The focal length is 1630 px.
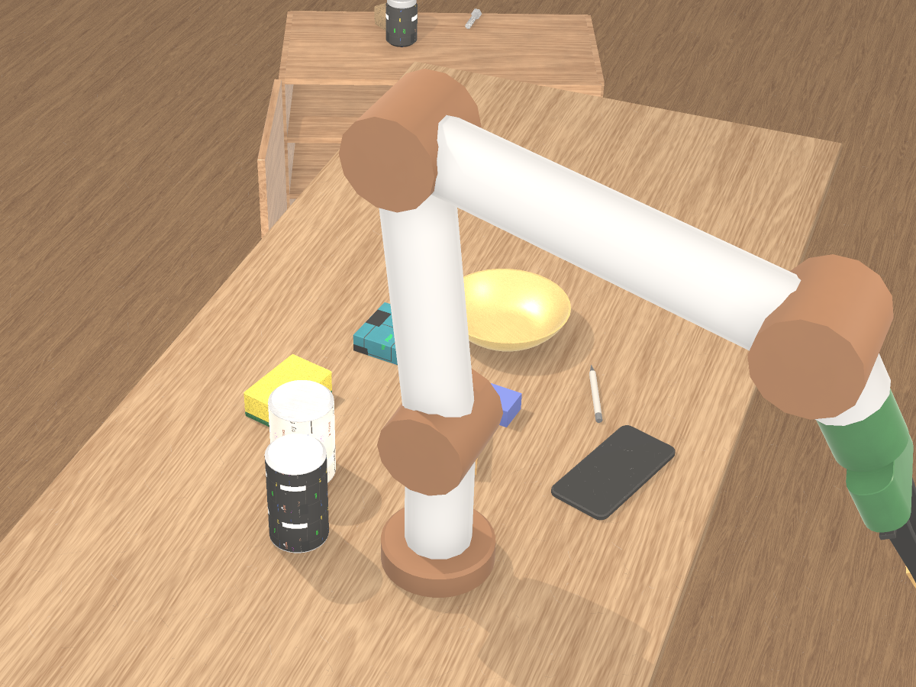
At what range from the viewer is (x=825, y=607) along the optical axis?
3.025 metres

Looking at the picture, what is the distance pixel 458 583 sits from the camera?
1.731 metres

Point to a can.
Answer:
[297, 492]

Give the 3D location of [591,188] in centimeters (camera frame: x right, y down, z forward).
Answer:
(11.5, -13.3, 140.2)

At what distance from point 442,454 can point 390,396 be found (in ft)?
1.315

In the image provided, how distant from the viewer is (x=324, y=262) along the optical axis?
225.3cm

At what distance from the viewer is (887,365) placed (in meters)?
3.629

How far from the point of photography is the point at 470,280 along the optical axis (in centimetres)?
216.1

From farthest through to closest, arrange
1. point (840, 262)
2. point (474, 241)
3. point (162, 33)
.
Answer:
point (162, 33), point (474, 241), point (840, 262)

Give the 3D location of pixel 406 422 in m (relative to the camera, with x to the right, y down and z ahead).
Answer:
(-0.051, 0.078, 1.622)

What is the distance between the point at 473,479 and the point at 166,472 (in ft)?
1.306

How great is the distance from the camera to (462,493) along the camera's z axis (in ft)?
5.565

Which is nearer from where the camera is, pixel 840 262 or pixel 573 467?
pixel 840 262

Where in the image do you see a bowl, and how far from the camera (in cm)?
(513, 309), 216.5 cm

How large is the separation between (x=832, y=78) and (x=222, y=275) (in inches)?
77.28

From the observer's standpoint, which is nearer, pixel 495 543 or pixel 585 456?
pixel 495 543

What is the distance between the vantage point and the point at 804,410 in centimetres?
131.9

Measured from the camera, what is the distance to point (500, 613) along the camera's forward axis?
172.7cm

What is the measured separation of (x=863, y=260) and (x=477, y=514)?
2.404 meters
